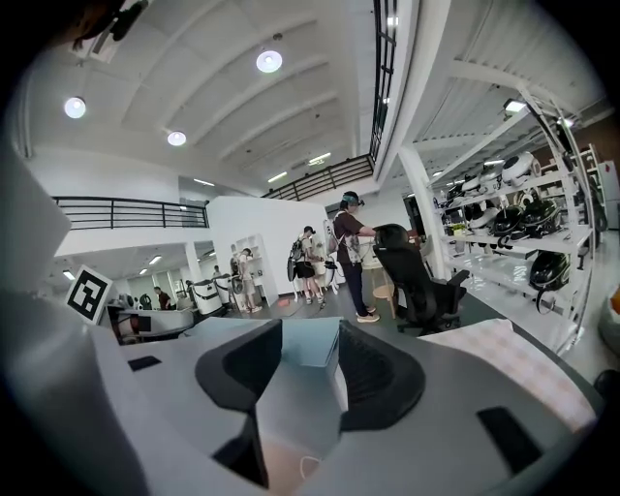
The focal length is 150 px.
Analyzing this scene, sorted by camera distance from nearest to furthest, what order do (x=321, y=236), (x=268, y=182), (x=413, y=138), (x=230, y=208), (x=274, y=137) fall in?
(x=413, y=138)
(x=321, y=236)
(x=230, y=208)
(x=274, y=137)
(x=268, y=182)

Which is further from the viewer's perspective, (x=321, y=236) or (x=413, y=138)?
(x=321, y=236)

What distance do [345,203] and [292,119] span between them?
5408 mm

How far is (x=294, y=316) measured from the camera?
2581 millimetres

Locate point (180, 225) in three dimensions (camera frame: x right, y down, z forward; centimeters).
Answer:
(-432.0, -78.5, 383.9)

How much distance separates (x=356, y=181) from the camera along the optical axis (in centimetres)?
448.1

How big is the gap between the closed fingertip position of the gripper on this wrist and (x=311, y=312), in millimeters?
2664

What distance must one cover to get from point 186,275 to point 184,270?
33.2 cm

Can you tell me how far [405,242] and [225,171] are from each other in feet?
24.911

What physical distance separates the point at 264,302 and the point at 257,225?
2.152 meters

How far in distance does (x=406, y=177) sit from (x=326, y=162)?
4889mm

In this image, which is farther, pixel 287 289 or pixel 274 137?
pixel 274 137

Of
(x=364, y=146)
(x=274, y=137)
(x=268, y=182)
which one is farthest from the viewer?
(x=268, y=182)

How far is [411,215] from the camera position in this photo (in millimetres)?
6094

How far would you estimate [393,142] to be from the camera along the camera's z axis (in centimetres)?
209.0

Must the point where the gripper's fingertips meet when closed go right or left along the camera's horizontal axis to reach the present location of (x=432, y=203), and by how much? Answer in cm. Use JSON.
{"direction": "right", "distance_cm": 193.7}

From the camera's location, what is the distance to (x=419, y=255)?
0.750 m

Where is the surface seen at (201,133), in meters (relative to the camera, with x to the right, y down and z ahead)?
(-3.982, -4.211, 3.713)

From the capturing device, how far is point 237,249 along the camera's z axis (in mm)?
3904

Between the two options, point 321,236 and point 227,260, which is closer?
point 321,236

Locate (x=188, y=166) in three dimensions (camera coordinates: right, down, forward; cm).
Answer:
(-465.0, -313.1, 409.7)

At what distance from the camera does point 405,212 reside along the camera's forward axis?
502.9cm

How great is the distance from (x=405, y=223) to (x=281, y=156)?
21.326 feet

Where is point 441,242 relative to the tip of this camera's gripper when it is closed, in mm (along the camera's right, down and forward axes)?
(2106, -156, 1805)

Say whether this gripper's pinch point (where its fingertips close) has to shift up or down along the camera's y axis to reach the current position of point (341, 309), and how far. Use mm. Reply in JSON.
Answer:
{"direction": "down", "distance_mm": 963}

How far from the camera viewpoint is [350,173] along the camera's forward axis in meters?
4.605

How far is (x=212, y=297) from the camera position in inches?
130.79
